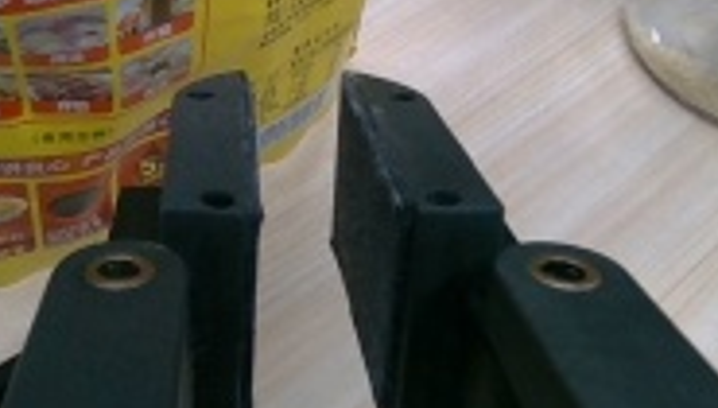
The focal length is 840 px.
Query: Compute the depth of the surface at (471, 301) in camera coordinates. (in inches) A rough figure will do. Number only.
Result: 3
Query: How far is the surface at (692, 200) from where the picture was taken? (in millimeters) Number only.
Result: 249
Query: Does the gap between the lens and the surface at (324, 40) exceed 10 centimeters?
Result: yes
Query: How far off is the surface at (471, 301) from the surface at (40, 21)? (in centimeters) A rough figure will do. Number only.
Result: 8
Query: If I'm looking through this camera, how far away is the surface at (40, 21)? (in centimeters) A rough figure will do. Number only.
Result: 12
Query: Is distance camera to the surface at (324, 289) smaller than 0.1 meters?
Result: no
